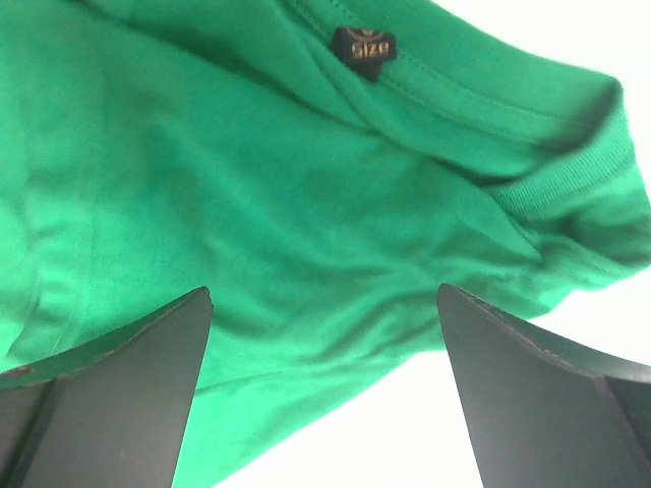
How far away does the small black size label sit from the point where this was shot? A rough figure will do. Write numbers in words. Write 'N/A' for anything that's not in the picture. One hundred thirty millimetres.
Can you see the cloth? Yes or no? Yes.
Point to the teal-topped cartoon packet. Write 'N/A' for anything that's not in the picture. N/A
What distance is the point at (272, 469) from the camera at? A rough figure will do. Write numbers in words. Three hundred seven millimetres.
